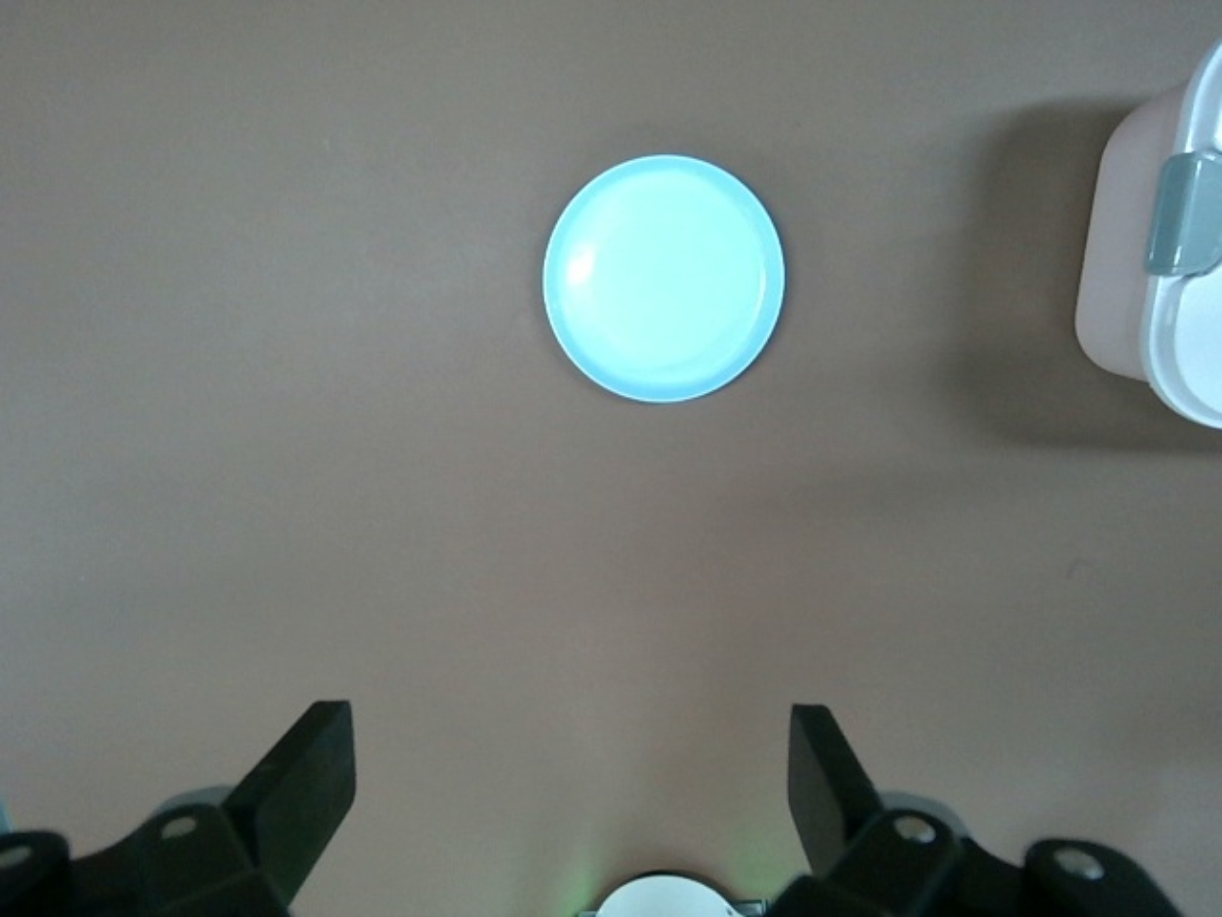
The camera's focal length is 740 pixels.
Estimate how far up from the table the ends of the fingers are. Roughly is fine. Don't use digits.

four hundred sixty-one millimetres

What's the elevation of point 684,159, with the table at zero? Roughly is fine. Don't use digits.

sixteen millimetres

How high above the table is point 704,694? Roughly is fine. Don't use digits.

zero millimetres

